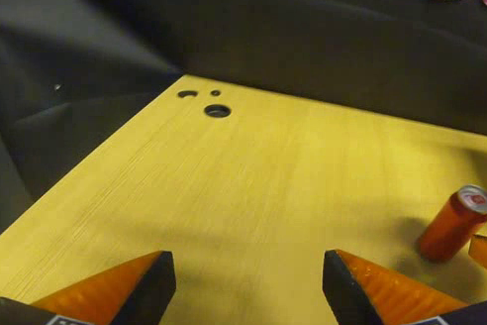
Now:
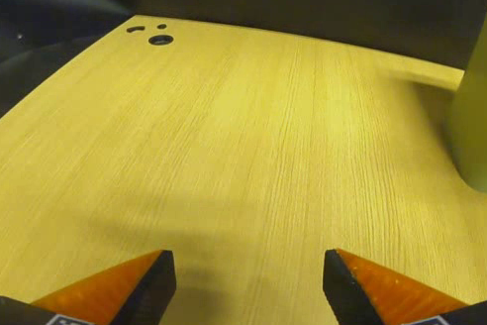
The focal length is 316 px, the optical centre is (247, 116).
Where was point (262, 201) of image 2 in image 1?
hidden
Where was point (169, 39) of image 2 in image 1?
[226, 110]
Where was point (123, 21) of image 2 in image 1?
[172, 81]
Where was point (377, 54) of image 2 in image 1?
[438, 129]
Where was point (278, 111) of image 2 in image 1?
[353, 207]
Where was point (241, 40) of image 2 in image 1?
[303, 113]
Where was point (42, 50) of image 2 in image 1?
[81, 103]
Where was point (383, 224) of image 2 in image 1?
hidden
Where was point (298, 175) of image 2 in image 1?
hidden
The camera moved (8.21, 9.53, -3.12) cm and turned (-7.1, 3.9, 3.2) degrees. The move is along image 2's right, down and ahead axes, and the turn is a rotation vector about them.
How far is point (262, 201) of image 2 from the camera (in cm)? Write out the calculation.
In image 1: hidden, so can't triangulate
Depth ≈ 33.8 cm
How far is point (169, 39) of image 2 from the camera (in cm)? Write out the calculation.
In image 1: (226, 110)
Lens distortion: too large to triangulate
Depth ≈ 64.3 cm
